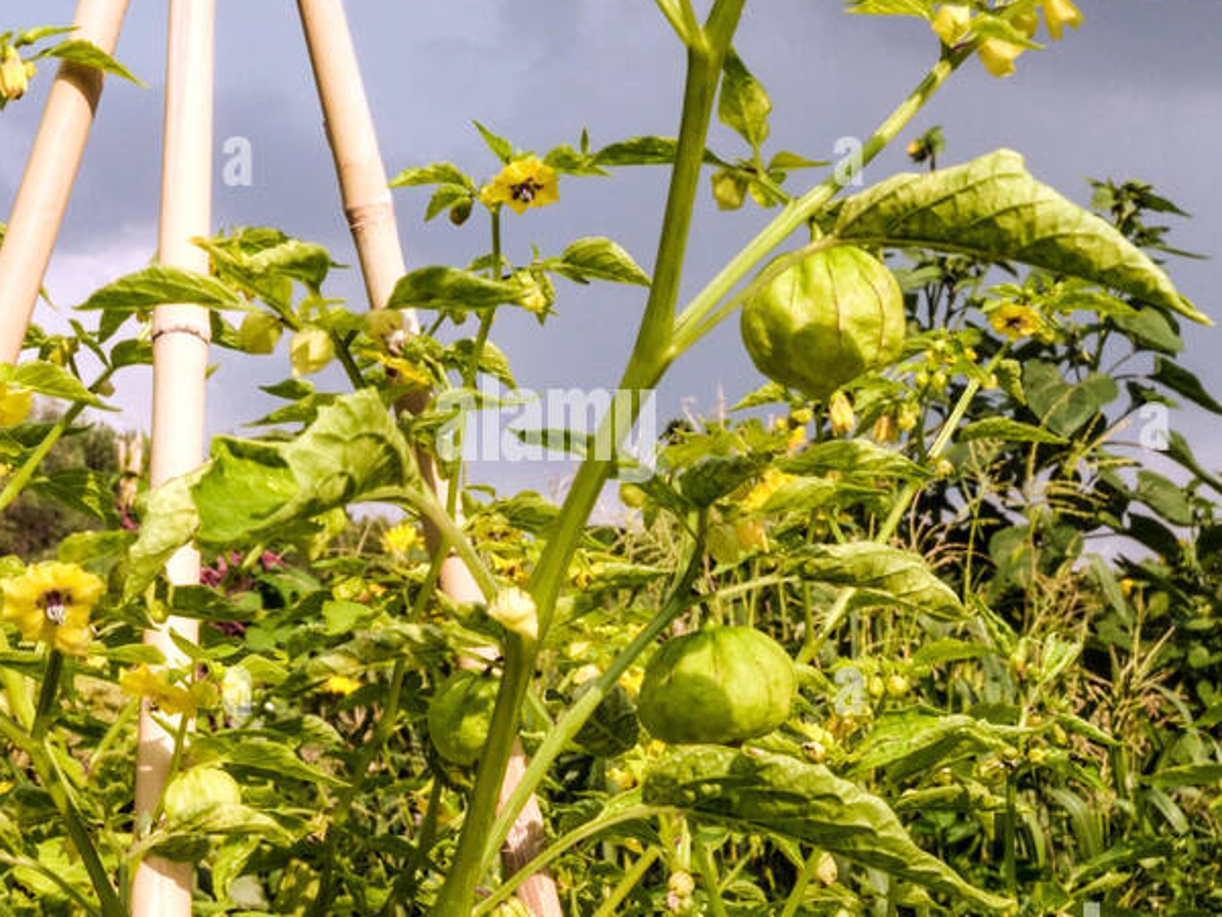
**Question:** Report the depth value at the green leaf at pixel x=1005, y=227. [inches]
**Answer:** The camera is 23.0 inches from the green leaf at pixel x=1005, y=227.

